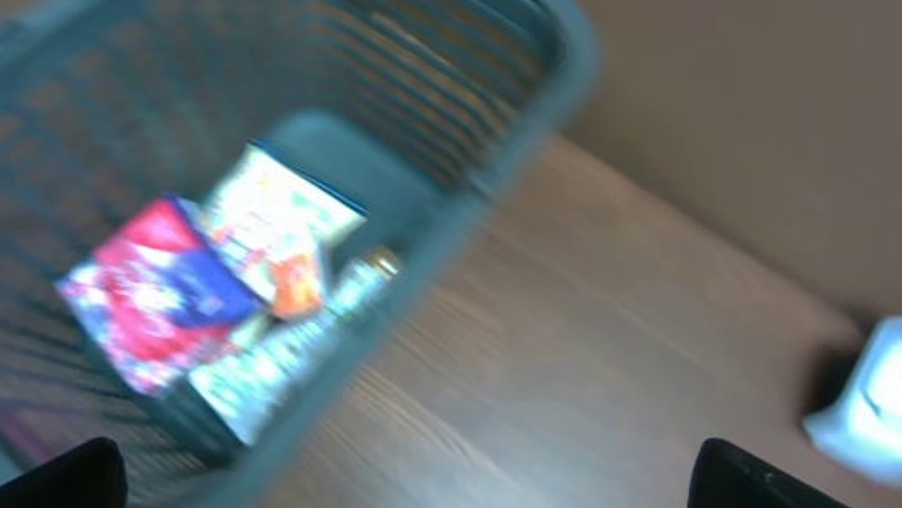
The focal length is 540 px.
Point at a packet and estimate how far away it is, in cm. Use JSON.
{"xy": [160, 302], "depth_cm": 44.4}
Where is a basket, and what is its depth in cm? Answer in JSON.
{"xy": [405, 79], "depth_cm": 50.8}
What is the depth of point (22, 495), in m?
0.073
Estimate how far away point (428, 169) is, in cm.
58.4
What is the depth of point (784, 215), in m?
0.573
